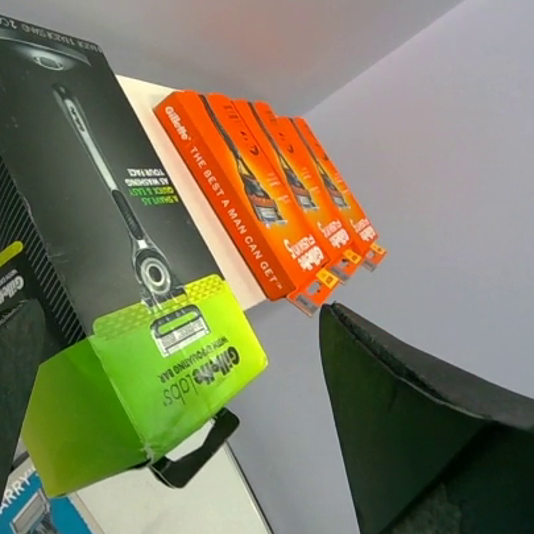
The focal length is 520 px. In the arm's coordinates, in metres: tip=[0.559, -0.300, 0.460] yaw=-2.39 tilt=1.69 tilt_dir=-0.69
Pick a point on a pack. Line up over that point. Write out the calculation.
Pack: pixel (70, 232)
Going straight down, the gripper lands at: (95, 367)
Error right in the picture: about -0.026 m
Error up in the picture: about 0.041 m
Picture right, in the arm's axes = (cos(yaw), sin(yaw)) = (cos(-2.39), sin(-2.39)) = (-0.731, -0.683)
Picture up, in the arm's axes = (-sin(yaw), cos(yaw)) = (0.683, -0.731)
Move = error right * picture right + error up * picture up = -0.026 * (-0.731, -0.683) + 0.041 * (0.683, -0.731) = (0.047, -0.012) m
Target = tip + move = (0.559, -0.300) + (0.047, -0.012) = (0.606, -0.312) m
Distance to move = sqrt(0.047^2 + (-0.012)^2) = 0.049 m
Lined up before moving (within 0.02 m)? 0.049 >= 0.02, so no
